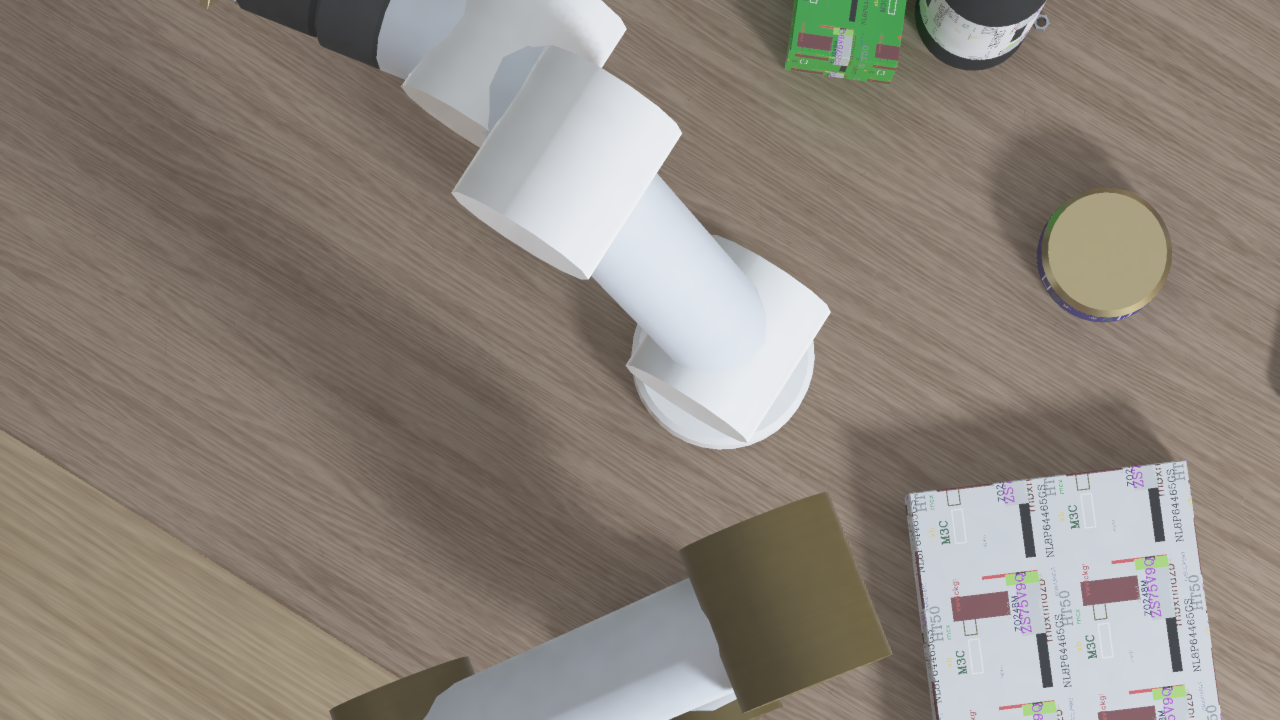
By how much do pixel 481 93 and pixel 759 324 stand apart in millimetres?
305

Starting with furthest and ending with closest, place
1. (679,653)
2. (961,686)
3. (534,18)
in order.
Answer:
(961,686), (534,18), (679,653)

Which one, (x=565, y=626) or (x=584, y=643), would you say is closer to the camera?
(x=584, y=643)

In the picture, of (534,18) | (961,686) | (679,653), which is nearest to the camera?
(679,653)

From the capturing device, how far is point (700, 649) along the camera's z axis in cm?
211.5

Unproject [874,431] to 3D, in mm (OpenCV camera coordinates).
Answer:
(153, 47, 2720)

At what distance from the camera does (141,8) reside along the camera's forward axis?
9.001 ft

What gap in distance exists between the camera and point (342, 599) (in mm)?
2702

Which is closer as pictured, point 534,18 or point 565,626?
point 534,18

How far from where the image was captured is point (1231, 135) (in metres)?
2.746

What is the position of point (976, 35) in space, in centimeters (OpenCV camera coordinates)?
(21.2, -20.4, 263.1)

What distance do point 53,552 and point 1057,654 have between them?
103.4cm

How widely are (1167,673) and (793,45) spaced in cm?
46.7

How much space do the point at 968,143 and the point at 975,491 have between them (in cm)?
23.5

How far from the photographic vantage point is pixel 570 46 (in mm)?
2341

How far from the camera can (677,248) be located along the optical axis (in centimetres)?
240.4

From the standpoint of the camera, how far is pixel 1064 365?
8.946 feet

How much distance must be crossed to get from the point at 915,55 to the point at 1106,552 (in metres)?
0.352

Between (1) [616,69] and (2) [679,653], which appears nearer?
(2) [679,653]

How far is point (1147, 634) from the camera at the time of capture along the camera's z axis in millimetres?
2670

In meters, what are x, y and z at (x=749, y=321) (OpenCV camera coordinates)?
(0.066, -0.023, 2.536)

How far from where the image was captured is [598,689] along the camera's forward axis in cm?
216.2

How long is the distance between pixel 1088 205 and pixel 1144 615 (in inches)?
10.52
